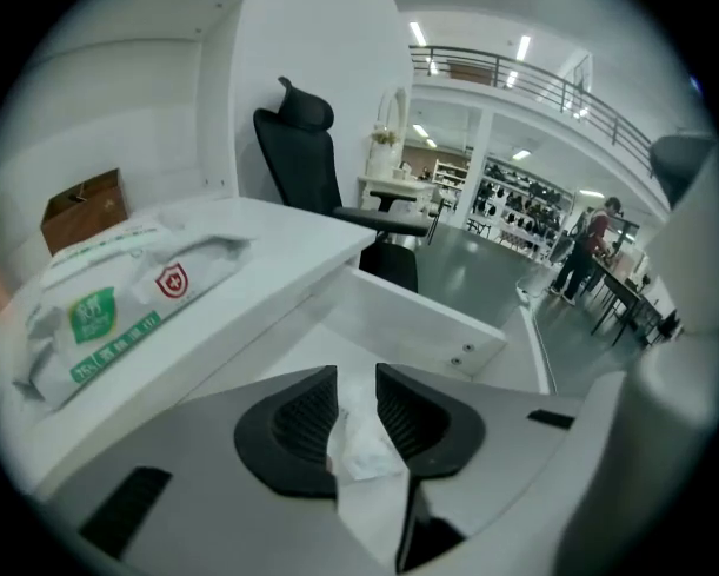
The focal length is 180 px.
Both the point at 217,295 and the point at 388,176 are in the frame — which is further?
the point at 388,176

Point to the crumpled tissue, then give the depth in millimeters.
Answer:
[363, 444], 138 millimeters

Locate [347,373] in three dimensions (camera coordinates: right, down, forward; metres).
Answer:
(-0.014, 0.104, 0.202)

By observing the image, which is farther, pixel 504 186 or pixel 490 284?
pixel 504 186

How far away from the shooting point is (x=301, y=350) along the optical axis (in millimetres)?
218

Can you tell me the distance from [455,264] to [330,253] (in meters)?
2.177

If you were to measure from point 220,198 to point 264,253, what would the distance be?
13.29 inches

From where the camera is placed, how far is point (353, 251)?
0.655 ft

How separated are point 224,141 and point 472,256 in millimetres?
2769

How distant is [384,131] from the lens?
0.928 meters

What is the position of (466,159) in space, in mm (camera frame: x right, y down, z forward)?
(2606, -3103, 3343)

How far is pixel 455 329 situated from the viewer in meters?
0.197

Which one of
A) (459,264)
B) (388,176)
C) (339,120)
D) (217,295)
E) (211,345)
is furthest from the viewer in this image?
(459,264)

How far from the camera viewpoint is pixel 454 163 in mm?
3508

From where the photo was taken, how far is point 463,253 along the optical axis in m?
2.274

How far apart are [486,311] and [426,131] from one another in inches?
175.13

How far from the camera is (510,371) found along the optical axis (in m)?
0.139

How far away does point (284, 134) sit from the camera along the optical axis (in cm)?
45.3
